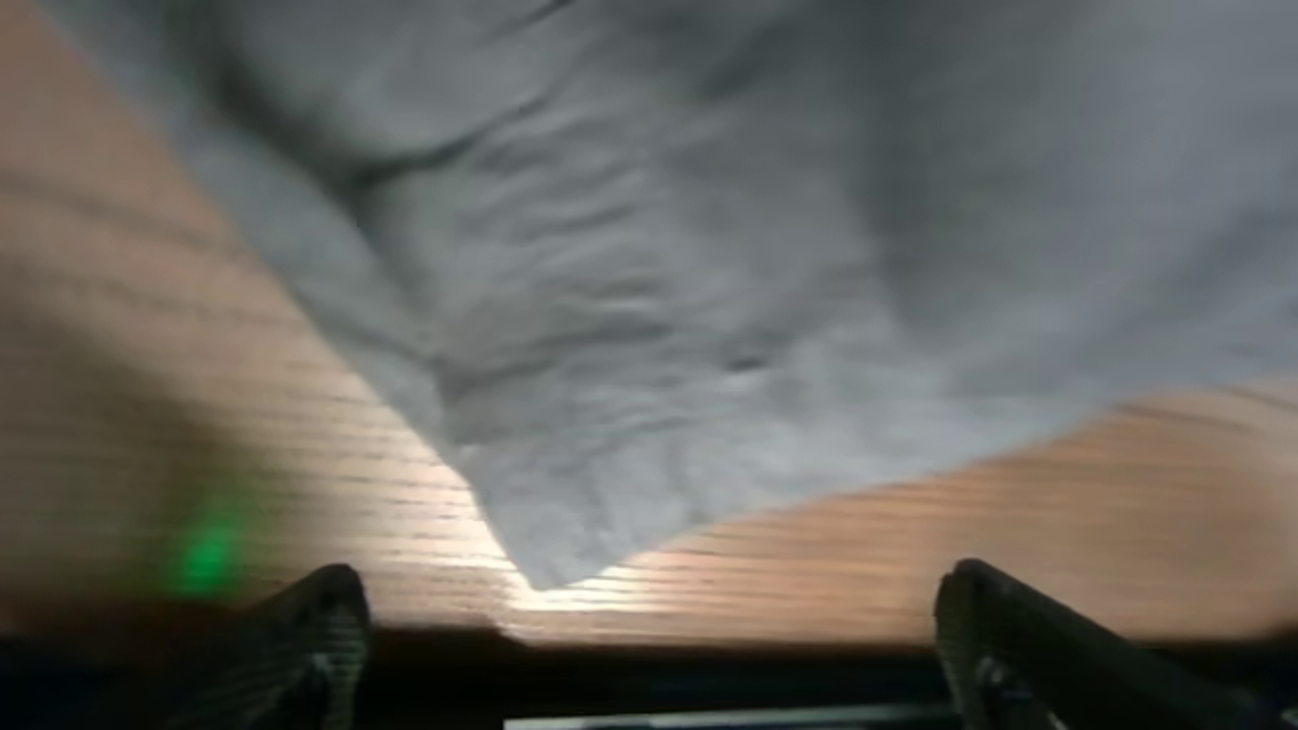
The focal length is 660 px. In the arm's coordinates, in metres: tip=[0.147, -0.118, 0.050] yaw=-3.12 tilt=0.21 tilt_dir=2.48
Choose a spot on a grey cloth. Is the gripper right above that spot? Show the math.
Grey cloth: at (741, 254)
Where the gripper would land: (605, 361)
Gap right in the image: about 0.029 m
Gap up in the image: about 0.024 m
Image right, in the arm's axes = (cos(yaw), sin(yaw)) = (cos(-3.12), sin(-3.12)) = (-1.000, -0.022)
Image up, in the arm's axes = (-sin(yaw), cos(yaw)) = (0.022, -1.000)
Move = gap right * image right + gap up * image up = 0.029 * (-1.000, -0.022) + 0.024 * (0.022, -1.000) = (-0.028, -0.025) m
Target = tip + move = (0.147, -0.118) + (-0.028, -0.025) = (0.119, -0.143) m
Length of the move = sqrt((-0.028)^2 + (-0.025)^2) = 0.038 m
Lined up (within 0.02 m)? 0.038 >= 0.02, so no
